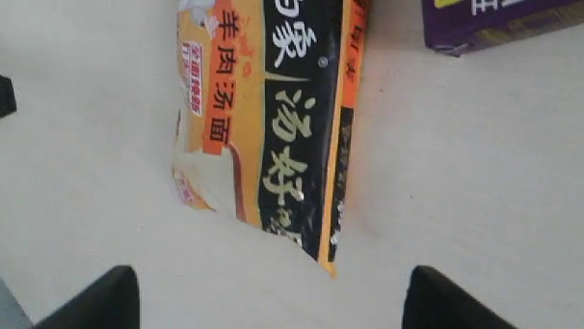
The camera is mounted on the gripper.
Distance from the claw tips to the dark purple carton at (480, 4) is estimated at 126 millimeters.
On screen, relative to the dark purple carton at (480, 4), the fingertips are lower.
